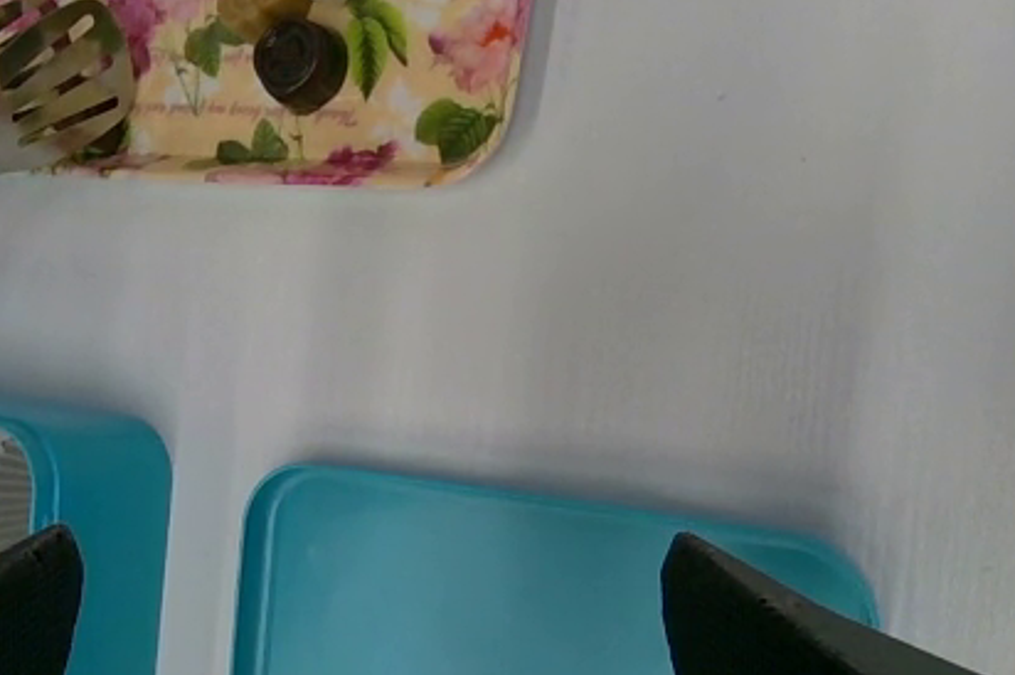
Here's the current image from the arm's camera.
Q: Teleop here, how wide is the chocolate at (301, 60) so I can set the jaws?
A: 28 mm
